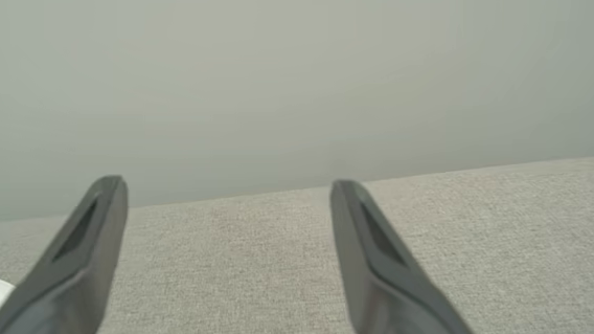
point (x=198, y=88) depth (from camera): 551 millimeters
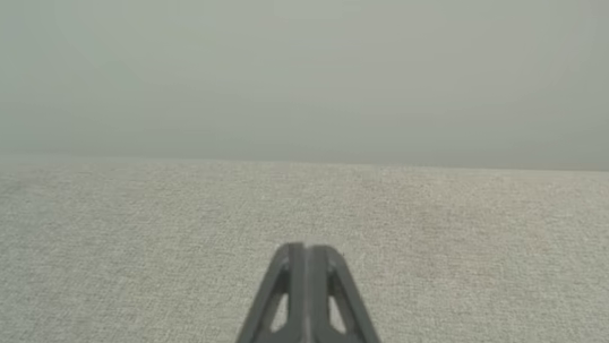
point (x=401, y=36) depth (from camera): 577 millimeters
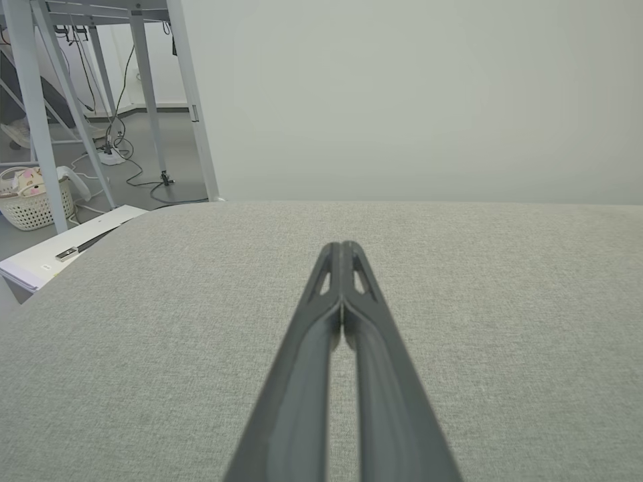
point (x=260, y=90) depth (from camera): 588 millimeters
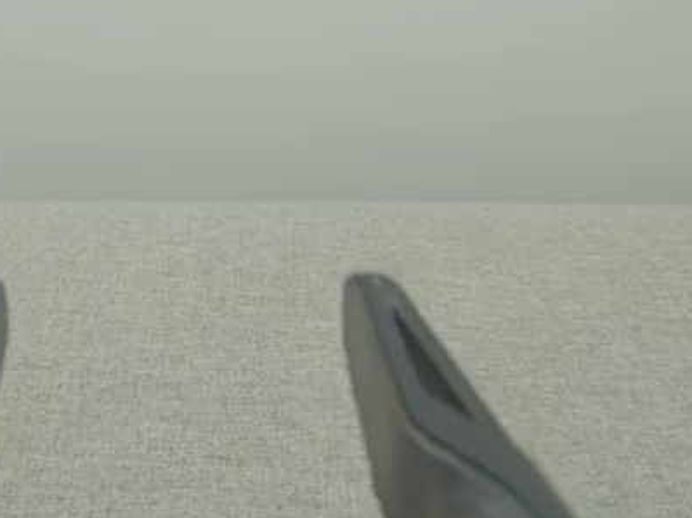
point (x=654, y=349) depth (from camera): 354 millimeters
